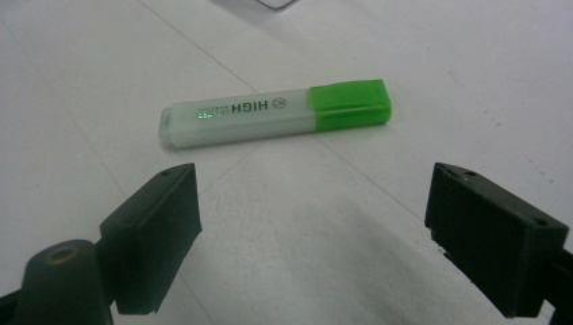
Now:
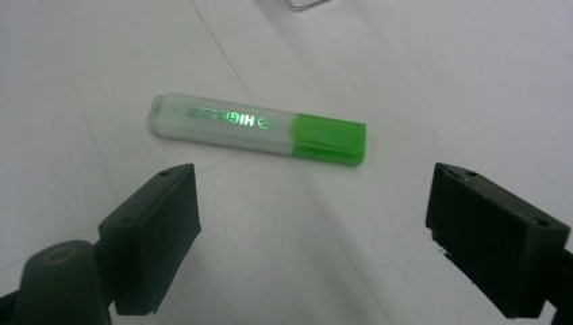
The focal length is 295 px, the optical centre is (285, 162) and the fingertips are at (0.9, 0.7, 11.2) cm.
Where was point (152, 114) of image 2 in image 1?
[162, 126]
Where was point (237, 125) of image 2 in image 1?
[251, 112]
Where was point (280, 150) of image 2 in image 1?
[303, 126]
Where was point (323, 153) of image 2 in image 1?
[348, 117]
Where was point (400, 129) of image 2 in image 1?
[416, 79]
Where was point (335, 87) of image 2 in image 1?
[337, 61]
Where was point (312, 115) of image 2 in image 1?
[325, 85]
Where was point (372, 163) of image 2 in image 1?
[400, 117]
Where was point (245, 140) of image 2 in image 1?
[264, 125]
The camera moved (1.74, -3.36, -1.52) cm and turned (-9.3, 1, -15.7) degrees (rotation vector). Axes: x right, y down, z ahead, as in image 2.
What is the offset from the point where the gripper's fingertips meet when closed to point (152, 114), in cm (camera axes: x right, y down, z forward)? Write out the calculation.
Match in image 1: (162, 126)
Lens distortion: small
With the camera's turn undone = (162, 126) rotated by (9.3, -1, 15.7) degrees = (172, 41)
Disparity in y = 41 - 114 = -73 px
Pixels from centre = 41 - 162 = -121 px
Depth = (focal length * move down - pixels from centre * move ahead) / disparity = (295 * (-3.36) - (-121) * (-1.52)) / (-73) = (-991.2 - 183.92) / (-73) = -1175.12 / (-73) = 16.1 cm
Right of the camera = (x - centre x) * depth / focal length = (152 - 285) * 16.1 / 295 = -7.3 cm
Down from the camera = (y - centre y) * depth / focal length = (114 - 162) * 16.1 / 295 = -2.6 cm
From the fingertips = (right, down, depth) - fingertips = (-7.3, -2.6, 16.1) - (0.9, 0.7, 11.2) = (-8.2, -3.3, 4.9) cm
Is that point where the fingertips would close? no
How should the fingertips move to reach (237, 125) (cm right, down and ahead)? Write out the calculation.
Match in image 1: (251, 112)
Lens distortion: small
With the camera's turn undone = (251, 112) rotated by (9.3, -1, 15.7) degrees = (266, 53)
Disparity in y = 53 - 125 = -72 px
Pixels from centre = 53 - 162 = -109 px
Depth = (focal length * move down - pixels from centre * move ahead) / disparity = (295 * (-3.36) - (-109) * (-1.52)) / (-72) = (-991.2 - 165.68) / (-72) = -1156.88 / (-72) = 16.1 cm
Right of the camera = (x - centre x) * depth / focal length = (237 - 285) * 16.1 / 295 = -2.6 cm
Down from the camera = (y - centre y) * depth / focal length = (125 - 162) * 16.1 / 295 = -2.0 cm
From the fingertips = (right, down, depth) - fingertips = (-2.6, -2.0, 16.1) - (0.9, 0.7, 11.2) = (-3.5, -2.7, 4.9) cm
Is that point where the fingertips would close? no
